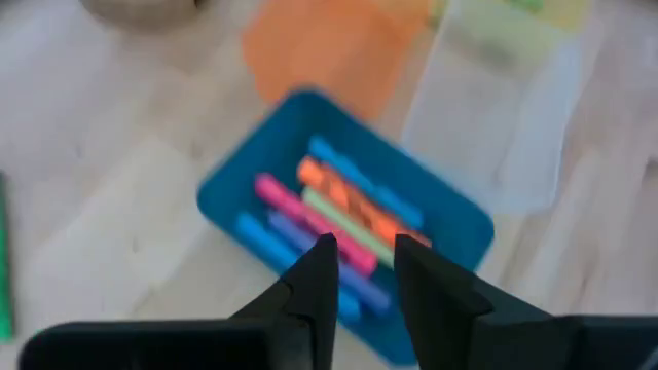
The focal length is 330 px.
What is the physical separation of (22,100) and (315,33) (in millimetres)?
280

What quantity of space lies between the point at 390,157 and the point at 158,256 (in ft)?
0.669

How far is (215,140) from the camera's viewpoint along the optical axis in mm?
307

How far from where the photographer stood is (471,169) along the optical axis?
335 millimetres

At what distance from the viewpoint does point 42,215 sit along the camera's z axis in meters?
0.267

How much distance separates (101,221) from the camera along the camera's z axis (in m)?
0.272

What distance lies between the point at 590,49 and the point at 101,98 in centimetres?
55.4

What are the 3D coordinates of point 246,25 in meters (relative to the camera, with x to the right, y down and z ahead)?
(-0.091, -0.174, 0.353)

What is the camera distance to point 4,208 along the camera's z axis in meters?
0.265

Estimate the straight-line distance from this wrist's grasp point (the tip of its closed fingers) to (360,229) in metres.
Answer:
0.166

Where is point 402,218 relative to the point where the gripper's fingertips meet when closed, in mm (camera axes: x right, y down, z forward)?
(48, 5, 162)

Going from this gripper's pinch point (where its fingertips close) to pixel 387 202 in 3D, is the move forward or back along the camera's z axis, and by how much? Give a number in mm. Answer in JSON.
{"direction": "forward", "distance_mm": 163}

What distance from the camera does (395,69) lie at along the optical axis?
359mm

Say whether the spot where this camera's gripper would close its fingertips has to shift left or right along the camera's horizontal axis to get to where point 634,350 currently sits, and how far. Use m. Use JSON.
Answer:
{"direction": "right", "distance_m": 0.022}

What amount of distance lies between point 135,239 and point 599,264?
1.407ft

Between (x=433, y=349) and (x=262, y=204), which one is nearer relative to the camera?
(x=433, y=349)

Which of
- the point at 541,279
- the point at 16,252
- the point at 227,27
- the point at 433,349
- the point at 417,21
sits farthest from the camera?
the point at 417,21

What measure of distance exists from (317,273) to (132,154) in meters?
0.282

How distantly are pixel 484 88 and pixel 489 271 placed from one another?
19.9 cm

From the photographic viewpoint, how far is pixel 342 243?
0.889 feet

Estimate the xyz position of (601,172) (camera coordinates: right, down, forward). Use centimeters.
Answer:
(29.3, -1.8, 35.6)

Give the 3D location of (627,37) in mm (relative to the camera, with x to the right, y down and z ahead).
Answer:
(383, -196, 427)

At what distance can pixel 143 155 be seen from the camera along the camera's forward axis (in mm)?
294

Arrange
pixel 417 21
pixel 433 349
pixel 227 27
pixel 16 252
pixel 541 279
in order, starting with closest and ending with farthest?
1. pixel 433 349
2. pixel 16 252
3. pixel 541 279
4. pixel 227 27
5. pixel 417 21

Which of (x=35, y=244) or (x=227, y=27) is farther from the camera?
(x=227, y=27)

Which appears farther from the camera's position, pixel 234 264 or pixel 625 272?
pixel 625 272

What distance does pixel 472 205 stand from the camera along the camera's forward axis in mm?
247
